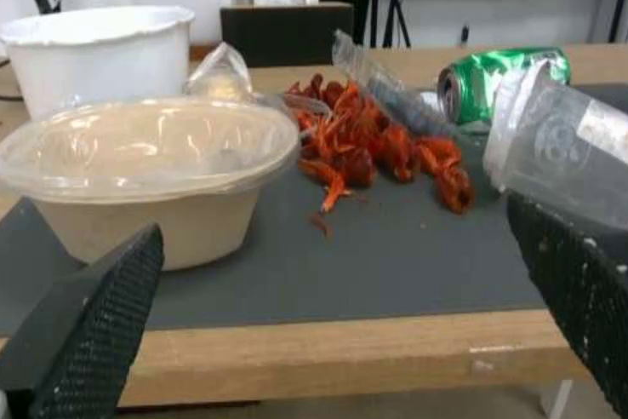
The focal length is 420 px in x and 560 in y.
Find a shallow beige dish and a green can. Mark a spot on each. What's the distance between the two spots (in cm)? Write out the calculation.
Shallow beige dish: at (103, 151), depth ~ 34.3 cm
Green can: at (469, 83), depth ~ 46.7 cm
Difference across the image ~ 36.2 cm
Depth difference = 46.7 - 34.3 = 12.4 cm
Straight-line distance = sqrt(difference across the image**2 + depth difference**2) = sqrt(36.2**2 + 12.4**2) = 38.3 cm
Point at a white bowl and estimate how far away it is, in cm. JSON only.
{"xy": [94, 55], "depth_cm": 42.9}
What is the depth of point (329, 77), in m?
0.689
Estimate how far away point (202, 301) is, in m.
0.273
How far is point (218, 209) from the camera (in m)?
0.265
